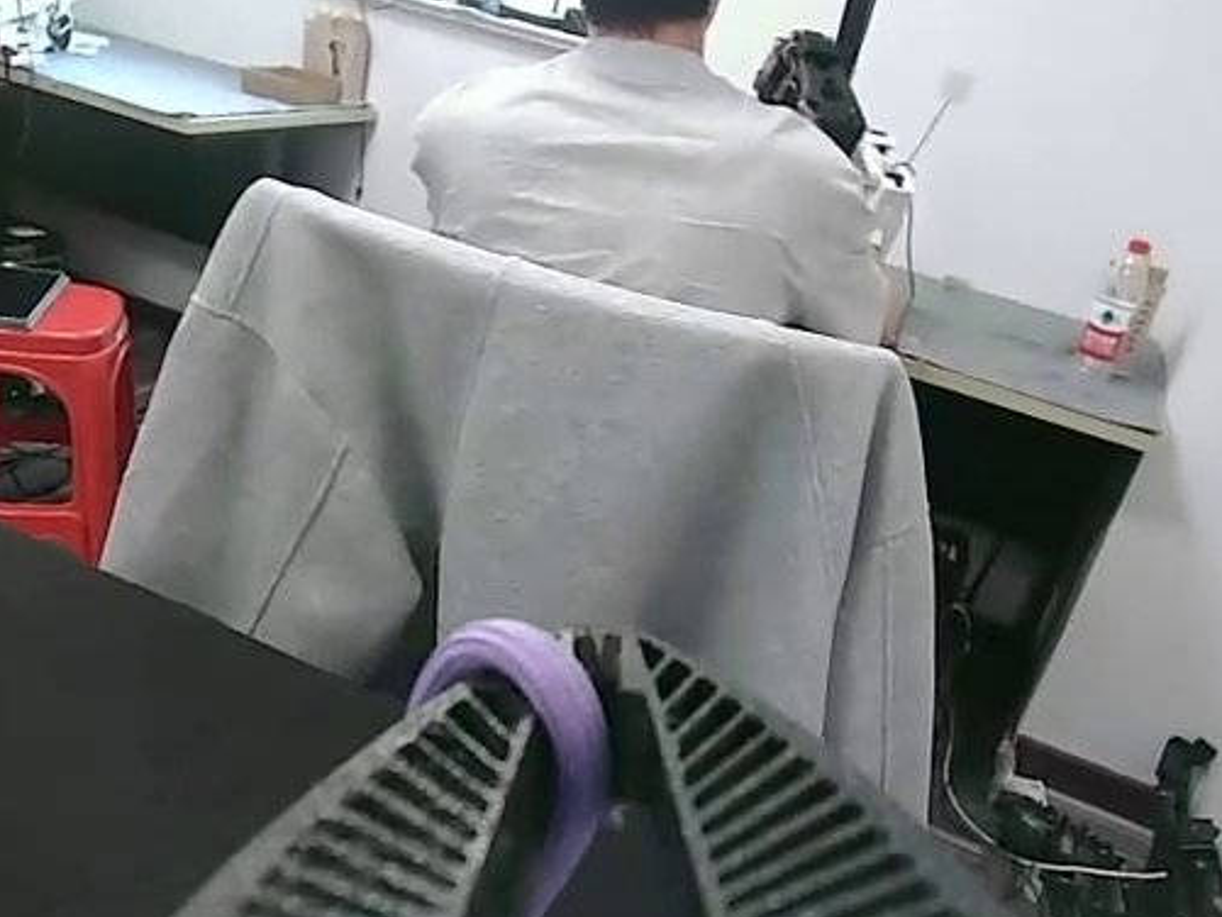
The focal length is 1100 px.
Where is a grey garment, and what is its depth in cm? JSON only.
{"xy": [384, 396], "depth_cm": 77.1}
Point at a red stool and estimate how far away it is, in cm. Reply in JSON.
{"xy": [76, 352], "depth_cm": 172.9}
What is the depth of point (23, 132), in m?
2.302
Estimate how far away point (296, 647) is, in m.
0.807
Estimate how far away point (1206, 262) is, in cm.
171.9
